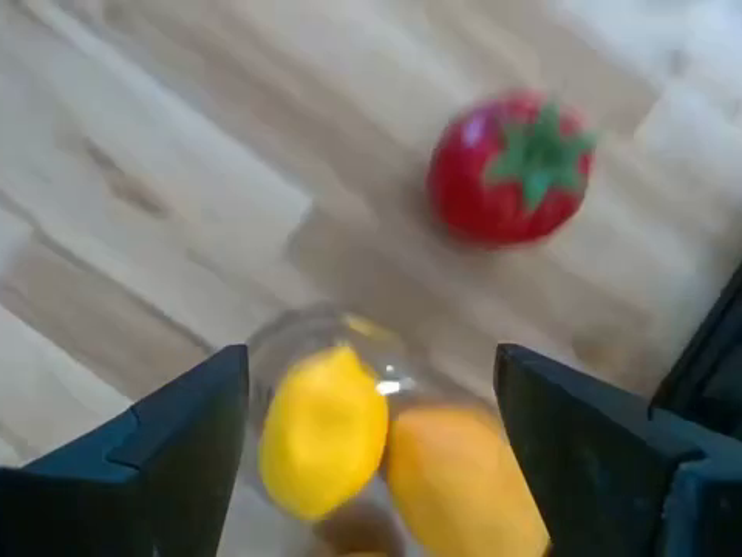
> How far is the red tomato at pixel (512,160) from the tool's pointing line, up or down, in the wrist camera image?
3.0 cm up
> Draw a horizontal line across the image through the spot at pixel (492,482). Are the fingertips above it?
Yep
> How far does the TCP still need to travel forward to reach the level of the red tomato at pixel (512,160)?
About 10.9 cm
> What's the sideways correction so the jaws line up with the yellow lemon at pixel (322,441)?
1.5 cm left
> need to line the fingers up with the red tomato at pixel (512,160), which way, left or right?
Right
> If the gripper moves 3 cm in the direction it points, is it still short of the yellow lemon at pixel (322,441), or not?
Yep
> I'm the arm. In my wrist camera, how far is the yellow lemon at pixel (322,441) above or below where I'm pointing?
7.3 cm down
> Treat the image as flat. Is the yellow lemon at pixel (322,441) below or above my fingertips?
Below
